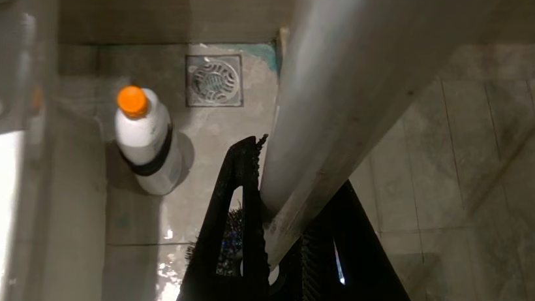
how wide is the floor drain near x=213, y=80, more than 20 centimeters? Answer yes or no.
no

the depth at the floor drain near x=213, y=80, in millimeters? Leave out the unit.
773

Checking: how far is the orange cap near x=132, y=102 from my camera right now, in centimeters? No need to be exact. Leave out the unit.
46

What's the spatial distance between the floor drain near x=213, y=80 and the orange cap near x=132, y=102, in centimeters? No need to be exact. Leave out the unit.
34

